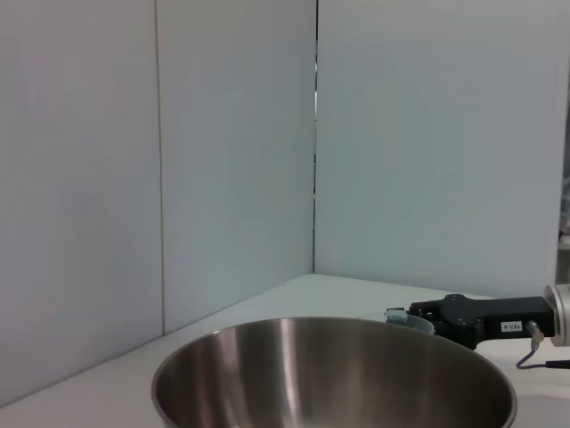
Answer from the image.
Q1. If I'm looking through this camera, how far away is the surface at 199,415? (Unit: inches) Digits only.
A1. 15.0

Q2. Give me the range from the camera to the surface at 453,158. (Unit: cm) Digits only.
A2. 86.2

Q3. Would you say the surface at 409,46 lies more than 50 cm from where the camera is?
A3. yep

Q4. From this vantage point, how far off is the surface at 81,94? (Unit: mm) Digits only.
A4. 532

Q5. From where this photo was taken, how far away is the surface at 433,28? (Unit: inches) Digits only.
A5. 33.8

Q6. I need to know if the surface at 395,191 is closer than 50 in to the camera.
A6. yep

